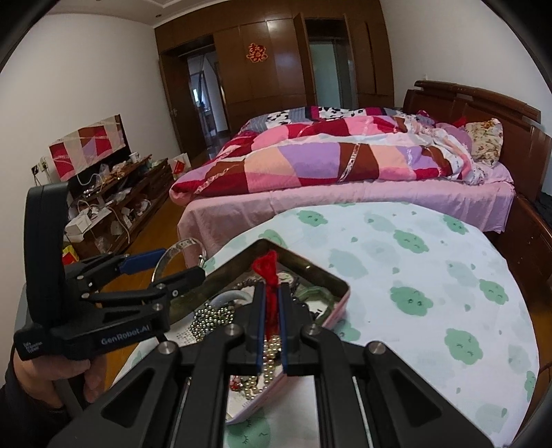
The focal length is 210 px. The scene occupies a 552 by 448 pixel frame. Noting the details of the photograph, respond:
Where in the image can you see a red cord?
(270, 269)

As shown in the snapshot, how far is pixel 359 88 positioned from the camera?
7.642 ft

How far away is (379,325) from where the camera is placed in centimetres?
21.4

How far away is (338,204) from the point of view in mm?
419

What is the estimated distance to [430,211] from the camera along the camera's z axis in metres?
0.342

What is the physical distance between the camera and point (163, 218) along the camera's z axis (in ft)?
5.847

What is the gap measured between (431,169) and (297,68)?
265.5cm

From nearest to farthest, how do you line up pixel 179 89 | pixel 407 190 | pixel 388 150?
pixel 407 190 < pixel 388 150 < pixel 179 89

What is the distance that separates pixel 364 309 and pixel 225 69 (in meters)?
3.394

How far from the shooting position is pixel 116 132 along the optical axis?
1.520 m

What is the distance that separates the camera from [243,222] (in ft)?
2.795

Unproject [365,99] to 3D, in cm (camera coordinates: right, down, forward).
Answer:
(143.0, -202.9, 243.7)

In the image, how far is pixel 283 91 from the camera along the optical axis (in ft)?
8.470

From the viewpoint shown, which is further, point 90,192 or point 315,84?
point 315,84

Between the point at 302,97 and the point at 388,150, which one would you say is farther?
the point at 302,97

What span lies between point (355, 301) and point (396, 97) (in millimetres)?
3572

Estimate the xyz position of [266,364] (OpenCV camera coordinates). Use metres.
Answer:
(-0.003, 0.133, 0.190)

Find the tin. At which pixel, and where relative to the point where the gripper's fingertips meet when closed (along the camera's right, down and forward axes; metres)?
(311, 269), offset (0.051, 0.007, 0.132)

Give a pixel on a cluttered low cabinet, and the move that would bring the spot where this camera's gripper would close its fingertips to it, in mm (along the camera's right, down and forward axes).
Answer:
(114, 206), offset (-1229, -261, 1204)

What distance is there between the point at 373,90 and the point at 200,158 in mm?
3070
